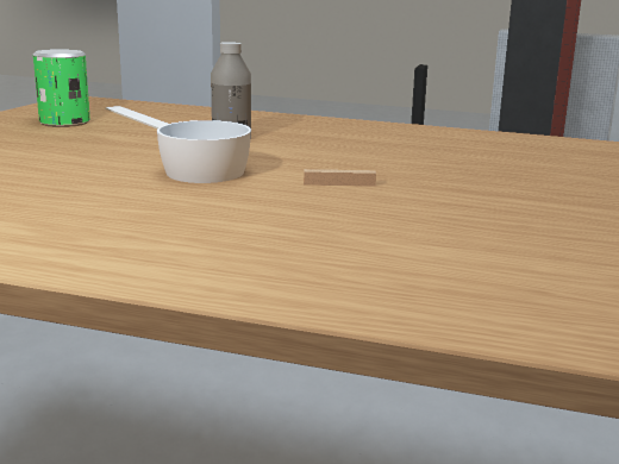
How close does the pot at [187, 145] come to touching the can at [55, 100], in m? approximately 0.276 meters
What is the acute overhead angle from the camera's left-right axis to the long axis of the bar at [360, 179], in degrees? approximately 1°
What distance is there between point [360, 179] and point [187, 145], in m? approximately 0.200 meters
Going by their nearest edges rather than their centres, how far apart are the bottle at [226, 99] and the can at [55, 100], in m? approximately 0.212 meters
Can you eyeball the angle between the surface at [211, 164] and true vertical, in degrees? approximately 10°
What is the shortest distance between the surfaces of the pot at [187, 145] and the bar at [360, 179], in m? approximately 0.072 meters
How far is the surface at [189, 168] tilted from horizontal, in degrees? approximately 78°
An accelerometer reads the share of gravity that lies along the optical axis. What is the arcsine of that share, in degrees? approximately 21°
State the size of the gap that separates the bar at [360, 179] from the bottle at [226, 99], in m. approximately 0.216 meters
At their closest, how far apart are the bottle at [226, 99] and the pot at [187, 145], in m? approximately 0.103 meters
